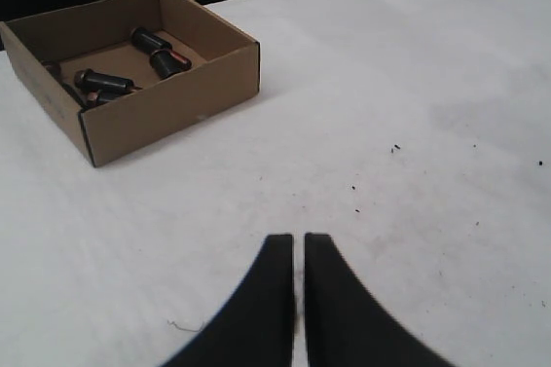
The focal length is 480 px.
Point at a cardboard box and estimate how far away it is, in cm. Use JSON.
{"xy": [81, 37], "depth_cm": 42.7}
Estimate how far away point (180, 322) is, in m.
0.250
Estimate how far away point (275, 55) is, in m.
0.466
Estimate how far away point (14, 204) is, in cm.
30.4
